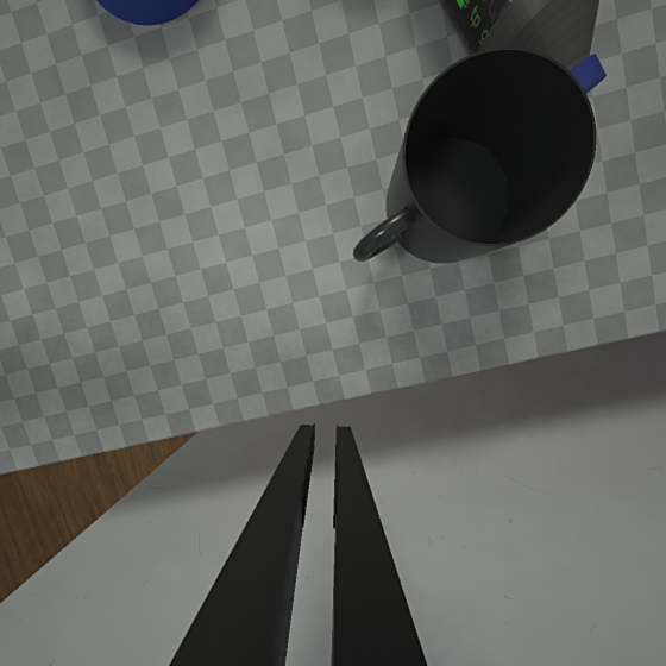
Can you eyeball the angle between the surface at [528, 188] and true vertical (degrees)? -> About 1°
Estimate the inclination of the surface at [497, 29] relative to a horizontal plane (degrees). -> About 68°
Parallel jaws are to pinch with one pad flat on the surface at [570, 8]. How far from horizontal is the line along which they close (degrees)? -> About 57°
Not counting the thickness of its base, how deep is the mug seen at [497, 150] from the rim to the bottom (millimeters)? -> About 73 millimeters
